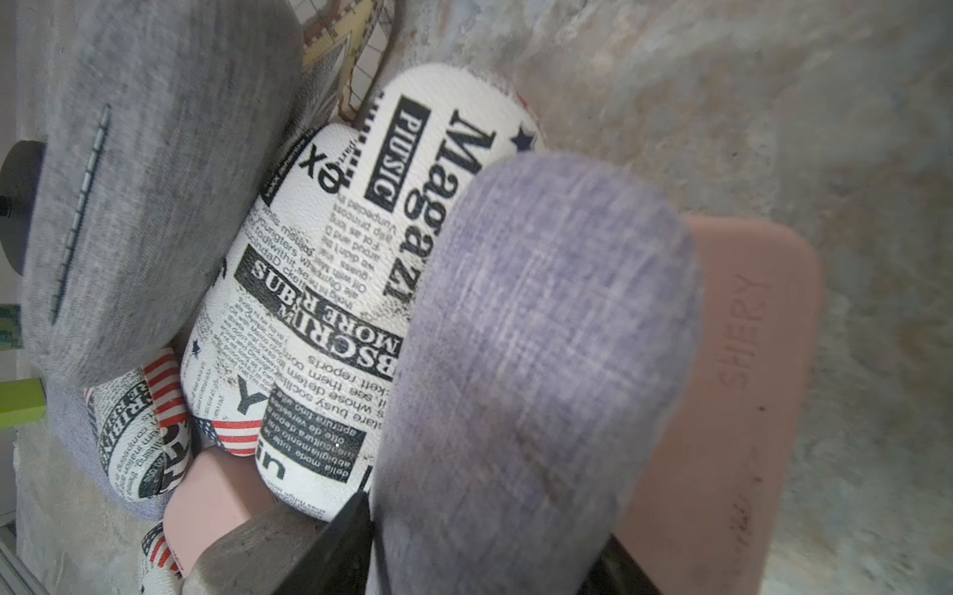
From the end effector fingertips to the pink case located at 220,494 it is 144 mm.
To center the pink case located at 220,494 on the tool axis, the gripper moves 121 mm to the left and 61 mm down.
